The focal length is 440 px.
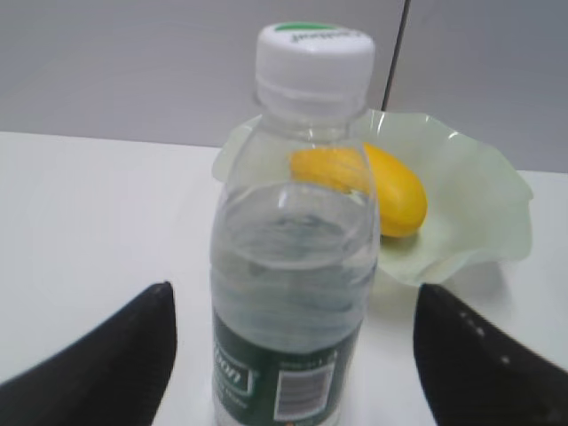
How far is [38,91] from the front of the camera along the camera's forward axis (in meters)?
0.383

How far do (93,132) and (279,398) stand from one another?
0.332 meters

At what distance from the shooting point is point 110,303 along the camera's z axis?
248 mm

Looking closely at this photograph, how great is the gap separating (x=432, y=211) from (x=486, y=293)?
0.268 feet

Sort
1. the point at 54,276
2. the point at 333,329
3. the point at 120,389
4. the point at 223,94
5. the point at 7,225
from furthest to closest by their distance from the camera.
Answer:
the point at 223,94 → the point at 7,225 → the point at 54,276 → the point at 333,329 → the point at 120,389

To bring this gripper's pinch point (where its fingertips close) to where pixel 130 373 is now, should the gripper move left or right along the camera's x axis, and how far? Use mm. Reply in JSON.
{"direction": "left", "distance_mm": 34}

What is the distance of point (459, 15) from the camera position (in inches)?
13.24

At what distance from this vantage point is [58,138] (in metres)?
0.405

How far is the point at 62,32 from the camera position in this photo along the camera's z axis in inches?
13.89

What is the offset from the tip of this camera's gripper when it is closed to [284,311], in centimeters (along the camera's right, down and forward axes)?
(-0.2, 0.3, 1.2)

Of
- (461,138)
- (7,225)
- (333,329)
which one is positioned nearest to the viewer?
(333,329)

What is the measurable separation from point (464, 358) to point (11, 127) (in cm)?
43.5

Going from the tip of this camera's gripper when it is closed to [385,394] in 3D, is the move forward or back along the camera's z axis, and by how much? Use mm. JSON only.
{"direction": "forward", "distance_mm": 93}

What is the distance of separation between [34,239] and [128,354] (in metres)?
0.239

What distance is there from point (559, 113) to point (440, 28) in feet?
0.456

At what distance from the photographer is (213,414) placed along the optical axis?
19.8 cm

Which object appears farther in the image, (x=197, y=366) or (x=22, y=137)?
(x=22, y=137)

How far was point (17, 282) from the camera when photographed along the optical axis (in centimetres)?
25.6

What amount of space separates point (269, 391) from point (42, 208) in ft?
0.798

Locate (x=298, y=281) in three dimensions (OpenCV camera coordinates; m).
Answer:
(0.004, 0.025, 0.128)

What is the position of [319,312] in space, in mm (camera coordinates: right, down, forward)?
(11, 35, 134)

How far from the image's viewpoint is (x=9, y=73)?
14.69 inches

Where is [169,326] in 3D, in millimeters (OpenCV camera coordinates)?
(-30, 33, 113)

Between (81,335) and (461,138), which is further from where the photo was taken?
(461,138)

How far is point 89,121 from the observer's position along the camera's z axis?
398mm

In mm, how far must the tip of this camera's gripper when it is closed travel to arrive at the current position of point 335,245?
22
